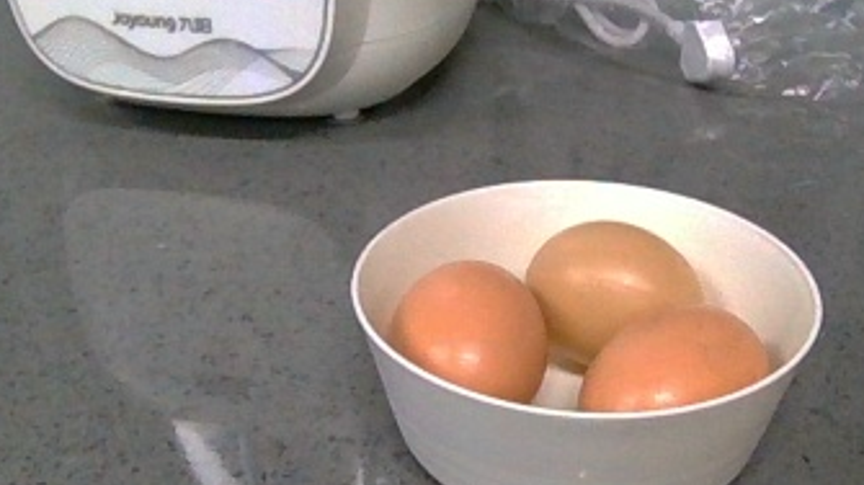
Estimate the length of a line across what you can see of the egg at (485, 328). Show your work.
Actual span ≈ 4.0 cm
Endpoints: (404, 294), (544, 354)
Span in pixels = √((544 - 404)² + (354 - 294)²) = 152 px
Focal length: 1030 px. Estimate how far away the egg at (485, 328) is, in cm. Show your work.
Depth = focal length × actual span / span in pixels = 1030 × 4.0 / 152 = 27.1 cm
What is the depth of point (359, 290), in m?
0.26
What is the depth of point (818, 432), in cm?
28.7
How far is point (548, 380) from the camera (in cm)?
29.4
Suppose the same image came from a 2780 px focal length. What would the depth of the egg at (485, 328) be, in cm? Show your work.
Depth = focal length × actual span / span in pixels = 2780 × 4.0 / 152 = 73.2 cm
